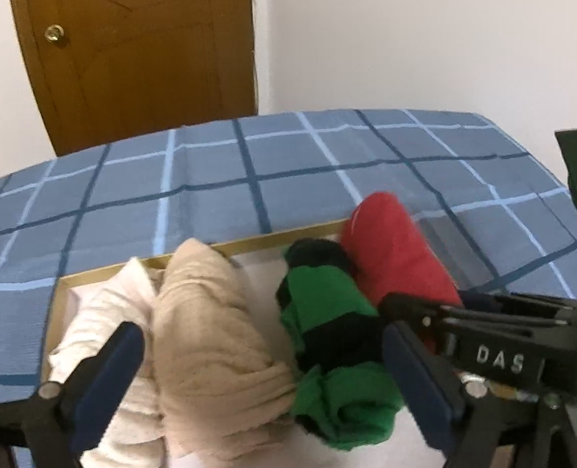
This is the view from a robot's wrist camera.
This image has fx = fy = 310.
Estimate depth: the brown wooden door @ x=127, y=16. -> The photo places the brown wooden door @ x=127, y=16 at a depth of 784 mm.
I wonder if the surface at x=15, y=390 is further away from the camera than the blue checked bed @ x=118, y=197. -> no
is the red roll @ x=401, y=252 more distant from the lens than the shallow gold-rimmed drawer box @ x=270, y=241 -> no
